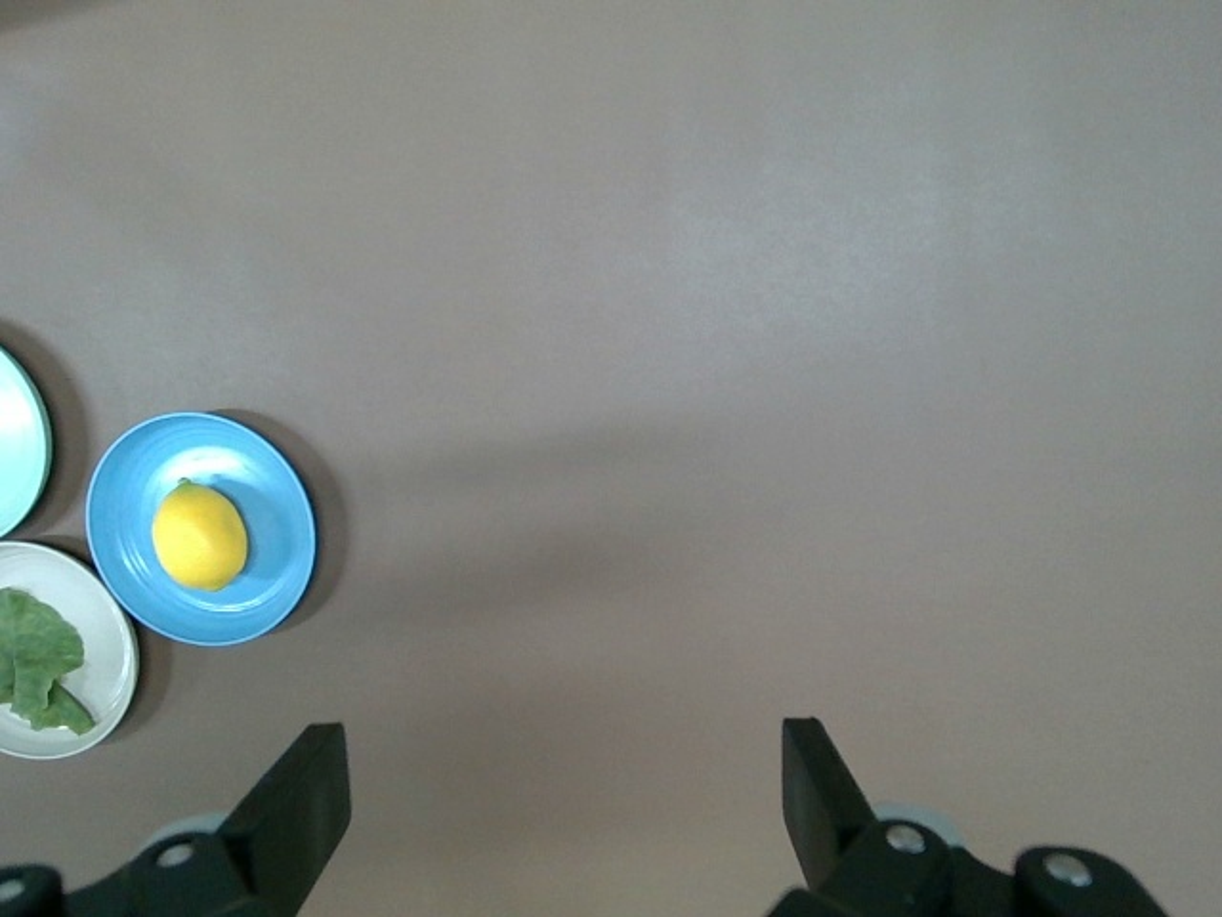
### The lemon never gets reached by a sideways scan starting at the image centre if the scan goes which way, left or right?
Options: right | left
right

### If a sorter got both items wrong, which would it have put in the 'small' bin: the lemon or the blue plate near (x=210, y=449)?
Options: the blue plate | the lemon
the blue plate

### Which of the lemon or the blue plate near (x=210, y=449) would leave less free room in a box after being packed?
Options: the blue plate | the lemon
the blue plate

### Suppose someone pokes the lemon so it slides right in the picture; does it go toward the centre or away from the centre of the frame?
Options: away from the centre | toward the centre
toward the centre

### Starting from the middle of the photo, should the arm slide left or right to touch the blue plate near (x=210, y=449)?
Options: left | right
left

